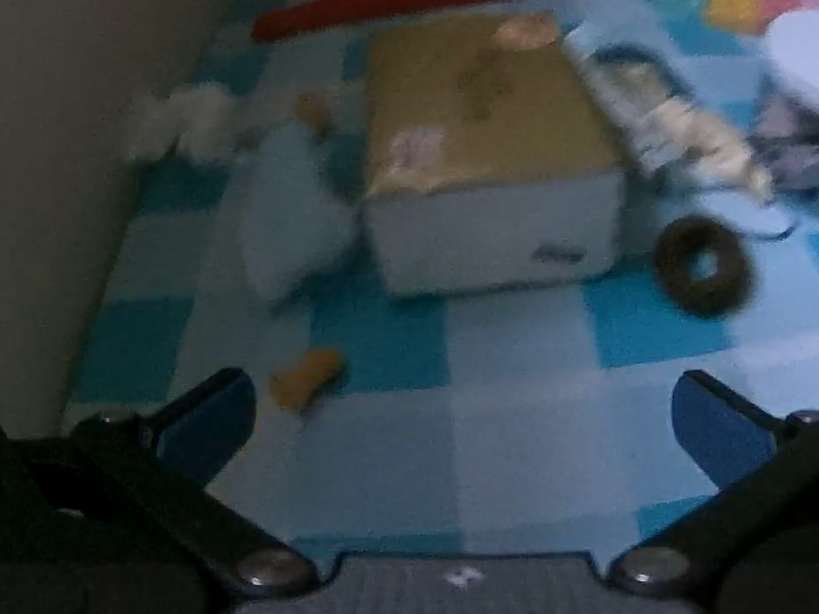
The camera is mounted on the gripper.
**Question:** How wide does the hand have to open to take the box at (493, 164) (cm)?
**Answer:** 9.1 cm

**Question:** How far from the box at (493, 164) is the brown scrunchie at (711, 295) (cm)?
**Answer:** 9.9 cm

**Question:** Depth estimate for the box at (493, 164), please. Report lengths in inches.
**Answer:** 8.9 in

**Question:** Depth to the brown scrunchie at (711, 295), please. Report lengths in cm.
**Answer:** 23.9 cm

